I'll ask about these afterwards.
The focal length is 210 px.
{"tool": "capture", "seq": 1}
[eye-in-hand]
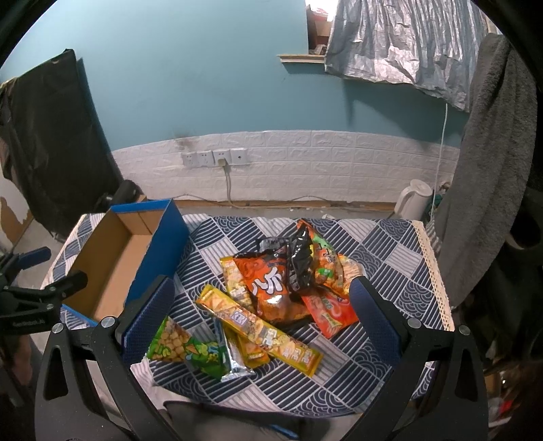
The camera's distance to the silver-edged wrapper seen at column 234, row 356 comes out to 256 millimeters.
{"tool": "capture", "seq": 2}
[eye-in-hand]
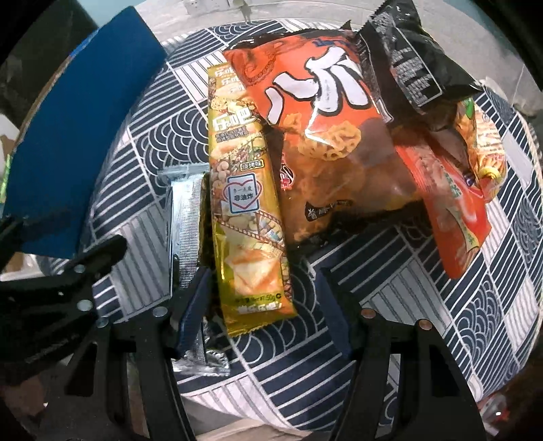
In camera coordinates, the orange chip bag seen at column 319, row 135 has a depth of 87 millimeters.
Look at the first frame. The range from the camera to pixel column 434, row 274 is 336 millimeters.
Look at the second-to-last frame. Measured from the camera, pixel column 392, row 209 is 996 millimeters away.
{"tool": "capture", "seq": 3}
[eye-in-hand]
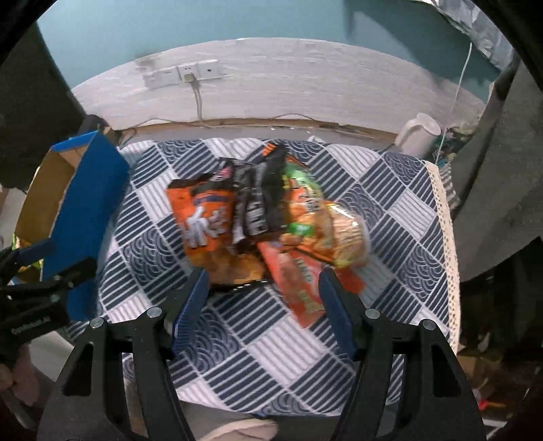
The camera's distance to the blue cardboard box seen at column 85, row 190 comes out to 237 millimeters.
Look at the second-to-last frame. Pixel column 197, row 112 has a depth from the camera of 176 millimeters.
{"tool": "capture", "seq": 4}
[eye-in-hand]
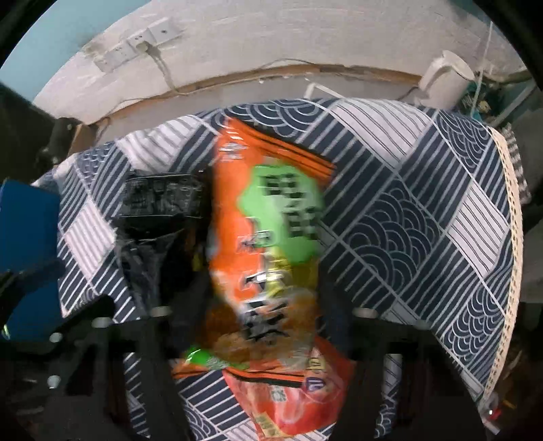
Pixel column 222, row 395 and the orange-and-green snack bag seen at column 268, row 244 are 168 millimeters apart.
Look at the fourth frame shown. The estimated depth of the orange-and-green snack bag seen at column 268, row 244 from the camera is 96 millimeters.
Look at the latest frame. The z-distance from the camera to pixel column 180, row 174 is 140 millimeters.
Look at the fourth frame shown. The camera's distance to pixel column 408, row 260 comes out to 139 millimeters.
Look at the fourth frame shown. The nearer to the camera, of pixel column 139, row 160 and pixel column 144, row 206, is pixel column 144, row 206.
